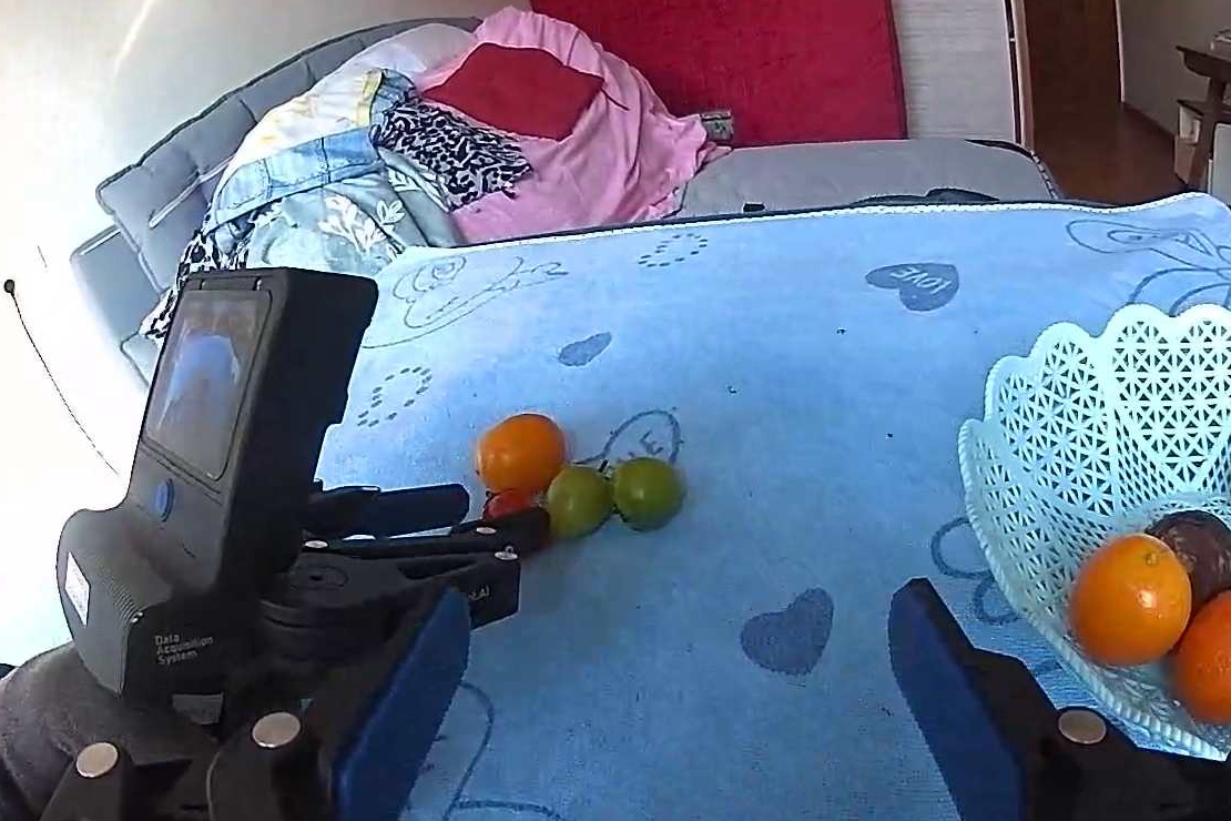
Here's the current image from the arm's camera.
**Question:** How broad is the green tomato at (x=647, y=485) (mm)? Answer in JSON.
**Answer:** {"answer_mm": 30}

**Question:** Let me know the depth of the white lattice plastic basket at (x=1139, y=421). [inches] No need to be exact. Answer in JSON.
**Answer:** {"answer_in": 9}

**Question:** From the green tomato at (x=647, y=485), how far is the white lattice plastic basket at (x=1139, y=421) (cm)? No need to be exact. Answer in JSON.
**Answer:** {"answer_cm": 21}

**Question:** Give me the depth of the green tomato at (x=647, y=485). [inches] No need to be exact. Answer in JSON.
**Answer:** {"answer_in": 11}

